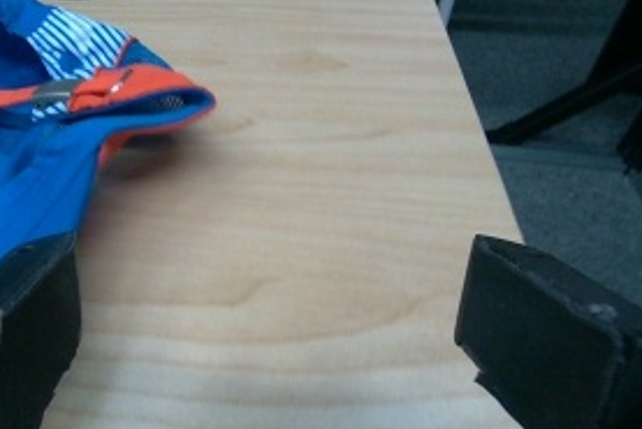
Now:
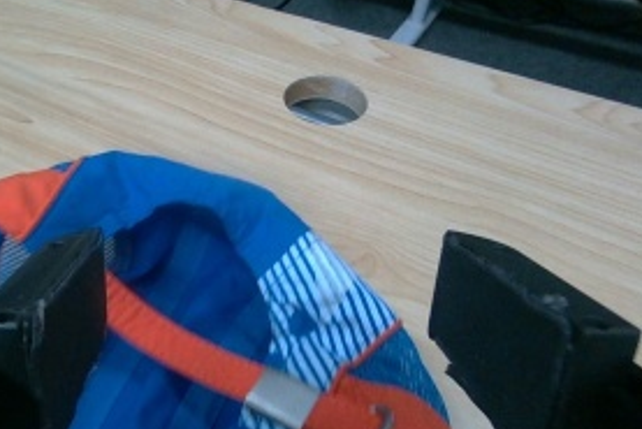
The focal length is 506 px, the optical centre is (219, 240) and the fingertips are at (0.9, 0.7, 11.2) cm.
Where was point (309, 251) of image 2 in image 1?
[61, 15]
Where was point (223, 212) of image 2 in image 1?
out of view
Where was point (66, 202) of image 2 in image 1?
out of view
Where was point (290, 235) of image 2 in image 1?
[46, 10]
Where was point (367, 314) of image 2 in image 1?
[110, 37]
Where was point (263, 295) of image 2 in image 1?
[34, 48]
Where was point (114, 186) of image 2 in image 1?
out of view
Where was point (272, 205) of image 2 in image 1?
[30, 2]
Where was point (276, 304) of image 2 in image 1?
[46, 52]
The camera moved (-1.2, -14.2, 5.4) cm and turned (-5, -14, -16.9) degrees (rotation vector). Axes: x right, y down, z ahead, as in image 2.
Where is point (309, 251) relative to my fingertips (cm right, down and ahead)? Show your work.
Match in image 1: (61, 15)
Lens distortion: small
Without the rotation = (61, 15) rotated by (5, 14, 16.9) degrees = (262, -51)
Shift in y = -51 − 251 = -302 px
Pixels from centre = -51 − 240 = -291 px
Depth = (focal length × move down − pixels from centre × move ahead) / shift = (506 × (-14.2) − (-291) × 5.4) / (-302) = (-7185.2 − (-1571.4)) / (-302) = -5613.8 / (-302) = 18.6 cm
Right of the camera = (x − centre x) × depth / focal length = (309 − 219) × 18.6 / 506 = 3.3 cm
Down from the camera = (y − centre y) × depth / focal length = (251 − 240) × 18.6 / 506 = 0.4 cm
Offset = (right, down, depth) − fingertips = (3.3, 0.4, 18.6) − (0.9, 0.7, 11.2) = (2.4, -0.3, 7.4) cm
If I closed now, would that point be between the fingertips? no
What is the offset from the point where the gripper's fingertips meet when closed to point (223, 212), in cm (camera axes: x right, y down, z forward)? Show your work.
Match in image 1: out of view, so can't triangulate
Depth by eye ≈ 18.8 cm
Right of the camera = (x − centre x) × depth / focal length = (223 − 219) × 18.8 / 506 = 0.1 cm
Down from the camera = (y − centre y) × depth / focal length = (212 − 240) × 18.8 / 506 = -1.0 cm
Offset = (right, down, depth) − fingertips = (0.1, -1.0, 18.8) − (0.9, 0.7, 11.2) = (-0.8, -1.7, 7.6) cm
If I closed now, would that point be between the fingertips? no
